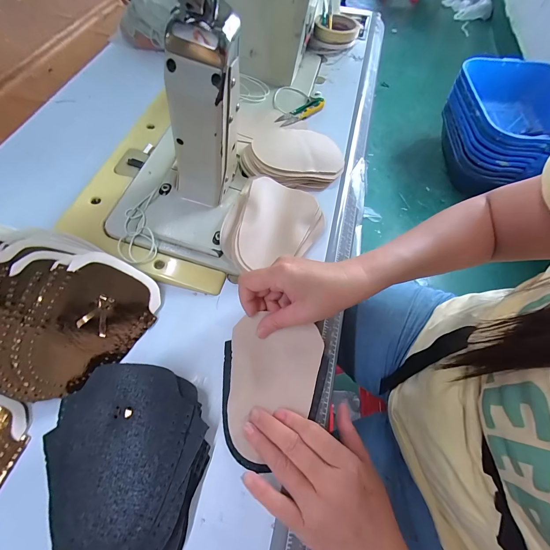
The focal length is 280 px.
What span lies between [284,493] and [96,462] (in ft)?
0.475

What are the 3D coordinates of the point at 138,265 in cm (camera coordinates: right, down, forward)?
(-15.1, -1.0, 31.2)

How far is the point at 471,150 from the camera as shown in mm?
1220

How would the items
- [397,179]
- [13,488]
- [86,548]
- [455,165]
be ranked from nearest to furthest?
1. [86,548]
2. [13,488]
3. [455,165]
4. [397,179]

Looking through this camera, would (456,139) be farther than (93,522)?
Yes

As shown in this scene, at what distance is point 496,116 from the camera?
4.700 feet

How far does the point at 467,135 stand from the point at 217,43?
142.1 centimetres

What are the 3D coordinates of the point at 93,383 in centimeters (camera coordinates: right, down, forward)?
(-15.0, 8.9, 23.5)

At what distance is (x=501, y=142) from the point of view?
113.8 cm

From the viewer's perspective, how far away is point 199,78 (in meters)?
0.238

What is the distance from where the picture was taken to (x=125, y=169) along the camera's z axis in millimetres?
368

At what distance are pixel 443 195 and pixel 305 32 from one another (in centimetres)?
122.5

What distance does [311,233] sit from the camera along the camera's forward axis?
34.2 centimetres

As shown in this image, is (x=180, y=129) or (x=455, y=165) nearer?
(x=180, y=129)

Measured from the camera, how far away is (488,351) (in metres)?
0.235

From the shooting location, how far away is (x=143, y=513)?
0.664 feet

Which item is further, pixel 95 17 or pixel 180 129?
pixel 95 17

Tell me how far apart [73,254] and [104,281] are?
0.039 metres

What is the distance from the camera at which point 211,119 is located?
260mm

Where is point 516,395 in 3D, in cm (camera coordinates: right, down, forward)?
(18.2, 9.1, 21.4)

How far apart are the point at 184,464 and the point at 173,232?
0.749 ft

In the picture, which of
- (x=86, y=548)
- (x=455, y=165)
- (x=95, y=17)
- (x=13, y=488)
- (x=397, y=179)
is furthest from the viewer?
(x=397, y=179)

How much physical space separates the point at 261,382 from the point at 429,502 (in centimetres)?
26.2
